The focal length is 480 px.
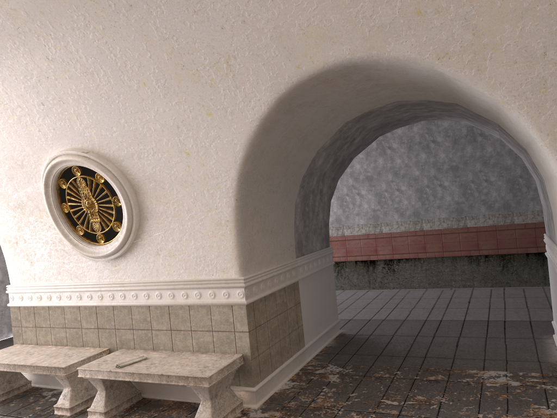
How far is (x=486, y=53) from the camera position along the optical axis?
3.18 m

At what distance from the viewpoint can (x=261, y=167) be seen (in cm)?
458

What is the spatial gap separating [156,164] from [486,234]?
8.94 m

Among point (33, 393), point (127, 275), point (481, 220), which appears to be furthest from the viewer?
point (481, 220)

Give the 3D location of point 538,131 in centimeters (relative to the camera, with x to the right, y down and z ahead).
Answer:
(178, -53, 330)

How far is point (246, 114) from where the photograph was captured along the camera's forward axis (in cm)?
400

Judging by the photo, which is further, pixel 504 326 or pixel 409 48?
pixel 504 326

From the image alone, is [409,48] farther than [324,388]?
No

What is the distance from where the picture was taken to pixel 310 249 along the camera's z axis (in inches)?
243

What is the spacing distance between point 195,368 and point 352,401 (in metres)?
1.47

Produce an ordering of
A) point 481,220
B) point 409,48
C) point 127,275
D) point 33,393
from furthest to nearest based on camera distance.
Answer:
1. point 481,220
2. point 33,393
3. point 127,275
4. point 409,48

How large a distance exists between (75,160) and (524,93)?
400 centimetres

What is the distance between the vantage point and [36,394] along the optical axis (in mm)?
5523

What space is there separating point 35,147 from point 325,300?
3.92 meters

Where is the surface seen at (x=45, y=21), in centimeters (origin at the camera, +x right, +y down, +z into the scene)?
(-185, -149, 383)

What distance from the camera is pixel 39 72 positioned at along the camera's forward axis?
4.30 m

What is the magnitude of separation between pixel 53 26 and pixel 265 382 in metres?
3.67

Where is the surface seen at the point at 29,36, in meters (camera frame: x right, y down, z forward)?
(-2.06, -1.43, 3.99)

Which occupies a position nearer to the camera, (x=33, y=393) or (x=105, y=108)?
(x=105, y=108)

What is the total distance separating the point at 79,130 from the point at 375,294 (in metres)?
6.46

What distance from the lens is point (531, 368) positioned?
15.8ft

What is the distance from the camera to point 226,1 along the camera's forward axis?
339cm

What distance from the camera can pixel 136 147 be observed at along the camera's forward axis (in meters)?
4.58
